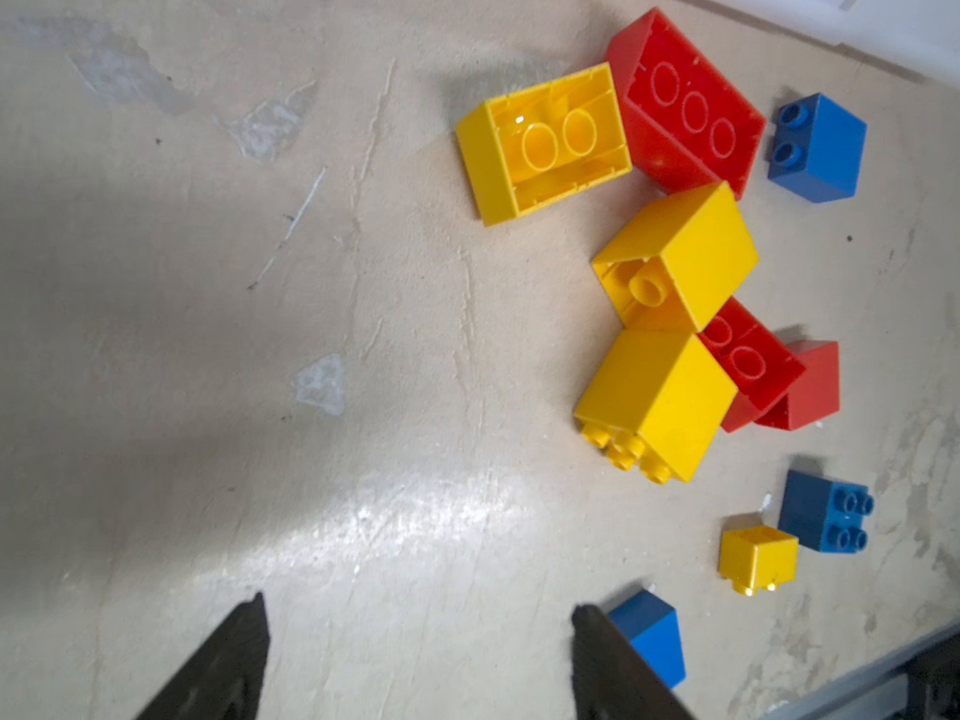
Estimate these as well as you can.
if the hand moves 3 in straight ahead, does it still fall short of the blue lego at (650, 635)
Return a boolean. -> False
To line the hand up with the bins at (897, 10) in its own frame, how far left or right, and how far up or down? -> Aligning the claw with the bins at (897, 10) in the end effector's frame takes 0.179 m to the right and 0.118 m up.
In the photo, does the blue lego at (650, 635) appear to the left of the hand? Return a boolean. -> False
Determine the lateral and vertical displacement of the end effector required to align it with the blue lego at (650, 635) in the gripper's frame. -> Go 0.092 m to the right and 0.086 m down.
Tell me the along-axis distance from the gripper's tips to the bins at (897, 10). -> Close to 0.148 m.
